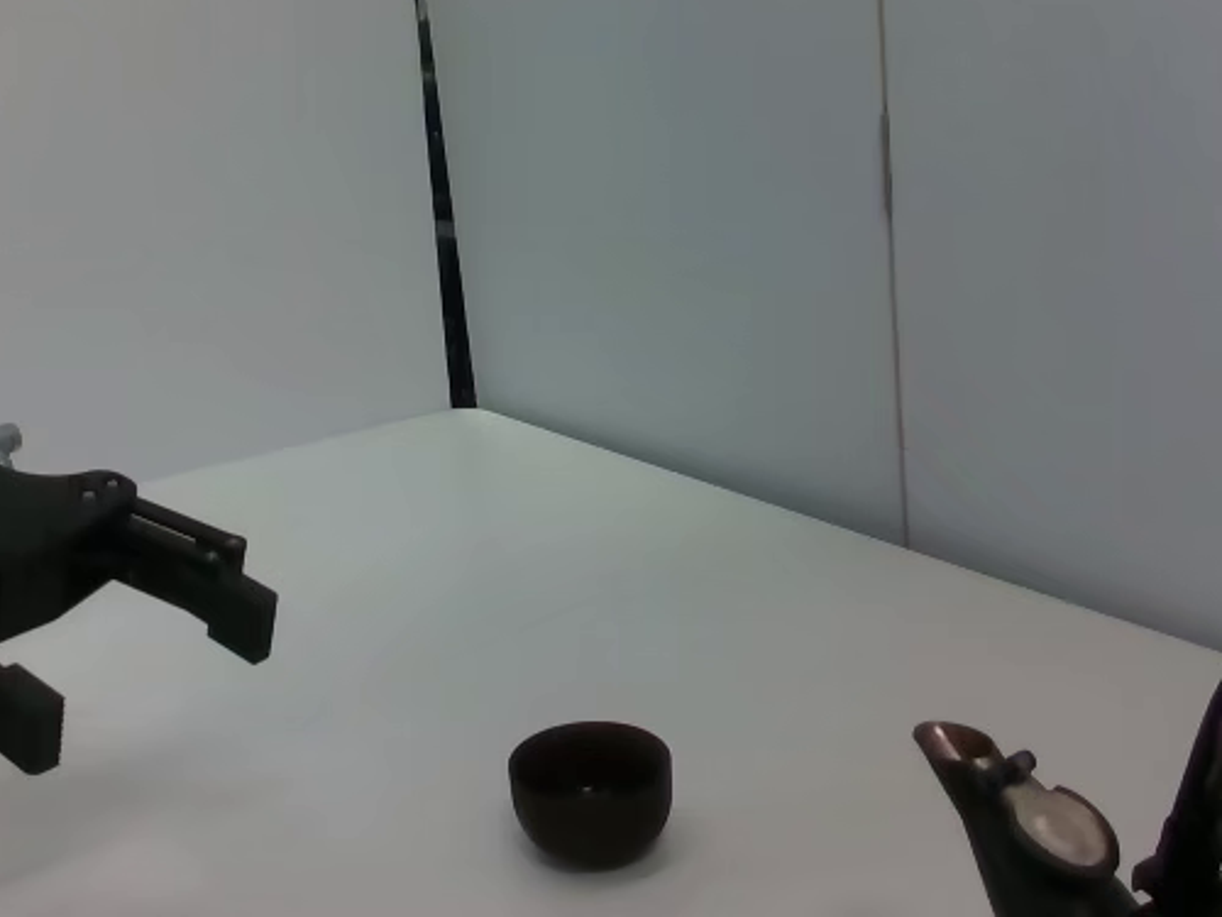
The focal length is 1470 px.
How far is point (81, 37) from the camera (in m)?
0.862
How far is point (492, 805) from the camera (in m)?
0.499
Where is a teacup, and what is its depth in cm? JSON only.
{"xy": [590, 788], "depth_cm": 47.3}
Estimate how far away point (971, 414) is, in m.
0.652
